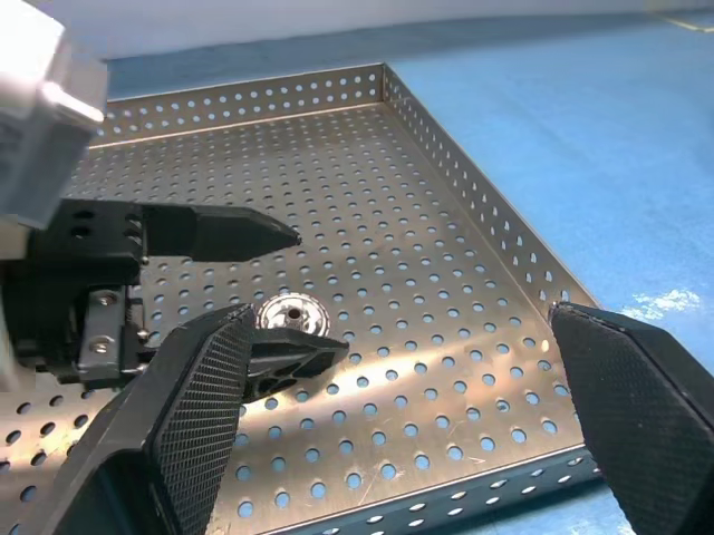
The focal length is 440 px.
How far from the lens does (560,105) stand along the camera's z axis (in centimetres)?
45.5

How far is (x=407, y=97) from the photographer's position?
391 mm

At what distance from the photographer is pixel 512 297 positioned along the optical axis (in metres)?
0.26

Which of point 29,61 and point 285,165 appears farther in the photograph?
point 285,165

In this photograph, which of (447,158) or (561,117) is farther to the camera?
(561,117)

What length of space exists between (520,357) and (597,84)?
0.41m

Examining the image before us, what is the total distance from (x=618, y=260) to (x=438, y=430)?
7.07 inches

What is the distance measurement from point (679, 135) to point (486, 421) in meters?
0.37

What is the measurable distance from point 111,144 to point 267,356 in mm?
332

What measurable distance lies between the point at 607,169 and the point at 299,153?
261 mm

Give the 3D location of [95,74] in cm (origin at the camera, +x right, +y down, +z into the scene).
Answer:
(-6.4, -4.8, 10.9)

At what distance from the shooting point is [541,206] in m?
0.33

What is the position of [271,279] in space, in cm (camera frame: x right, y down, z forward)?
(-5.0, 0.8, 27.7)

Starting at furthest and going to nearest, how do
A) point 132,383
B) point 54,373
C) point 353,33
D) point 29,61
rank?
1. point 353,33
2. point 54,373
3. point 29,61
4. point 132,383

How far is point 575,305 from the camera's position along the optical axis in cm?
9.6

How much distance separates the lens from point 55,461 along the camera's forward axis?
195 mm

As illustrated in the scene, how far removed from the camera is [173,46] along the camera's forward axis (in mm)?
572

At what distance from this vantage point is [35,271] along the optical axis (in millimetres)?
131

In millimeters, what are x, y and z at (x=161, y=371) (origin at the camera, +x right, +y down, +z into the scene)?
(-30, 17, 70)

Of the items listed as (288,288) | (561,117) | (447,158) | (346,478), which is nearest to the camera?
(346,478)

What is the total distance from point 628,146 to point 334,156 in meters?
0.26

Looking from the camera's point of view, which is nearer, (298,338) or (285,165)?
(298,338)

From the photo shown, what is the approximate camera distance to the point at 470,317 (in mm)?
250
